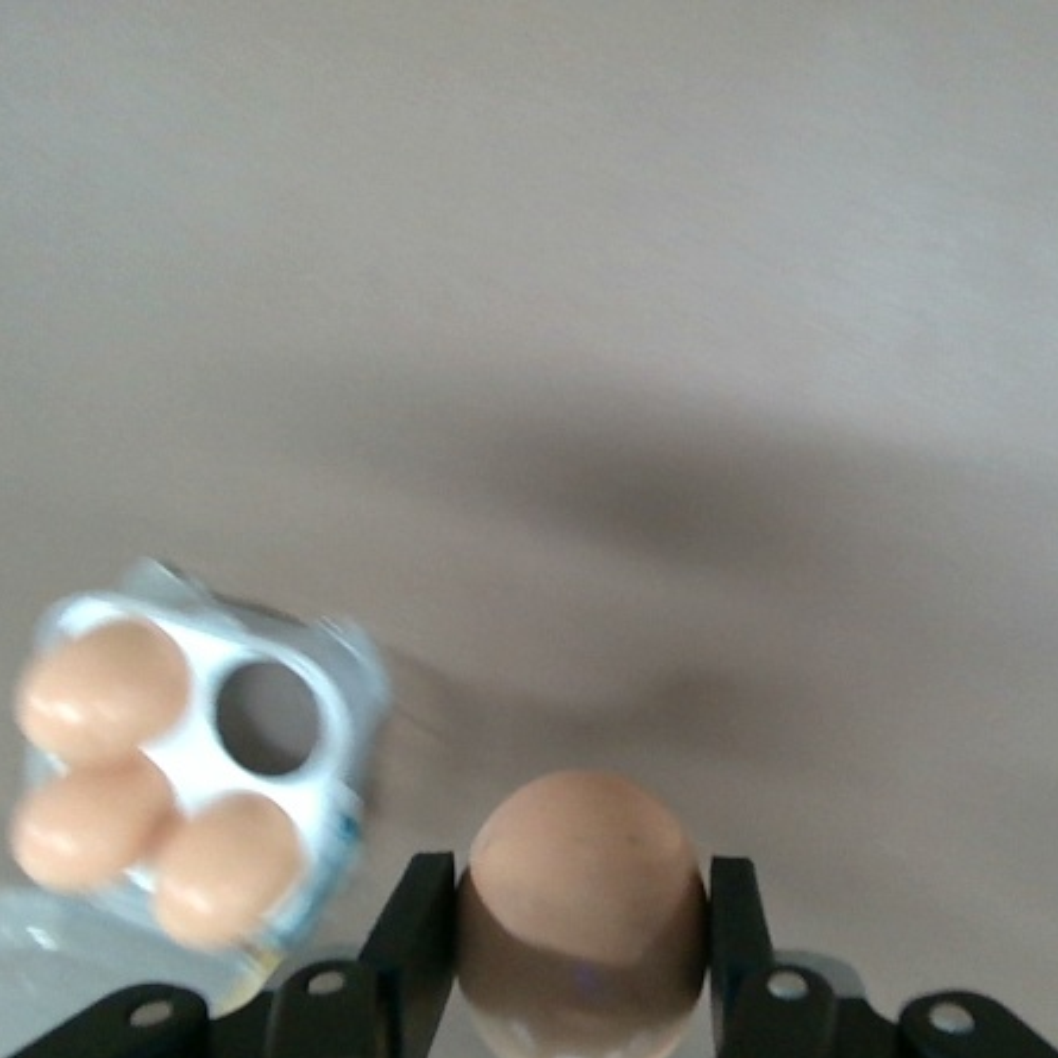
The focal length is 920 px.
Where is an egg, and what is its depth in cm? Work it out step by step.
Pixel: (105, 690)
Edge pixels: (70, 640), (135, 745)
Size in the image = √((135 - 70)² + (745 - 640)²) = 123 px
True size ≈ 3.6 cm
Distance from the camera = focal length · true size / size in the image = 920 · 3.6 / 123 = 26.9 cm
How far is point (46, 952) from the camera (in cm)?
32.9
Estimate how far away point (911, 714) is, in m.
0.279
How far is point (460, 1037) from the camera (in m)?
0.329
